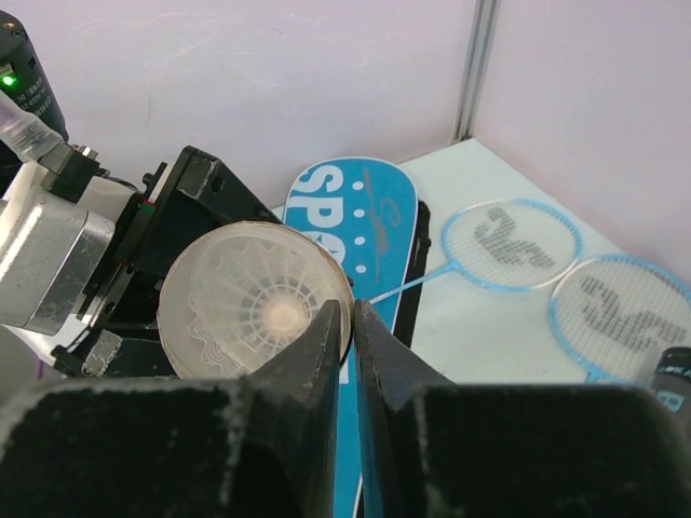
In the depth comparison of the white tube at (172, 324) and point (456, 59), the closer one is the white tube at (172, 324).
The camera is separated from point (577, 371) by 21.8 inches.
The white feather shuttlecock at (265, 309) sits 5.9 inches from the camera.
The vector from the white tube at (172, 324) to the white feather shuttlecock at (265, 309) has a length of 1.2 inches.
